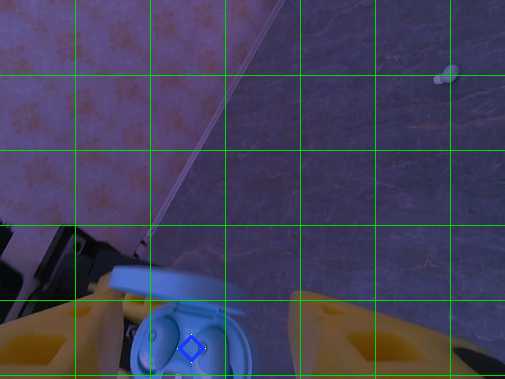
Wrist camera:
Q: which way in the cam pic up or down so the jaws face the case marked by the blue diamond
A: Down.
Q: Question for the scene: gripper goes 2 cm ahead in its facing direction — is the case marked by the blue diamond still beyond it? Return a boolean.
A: True
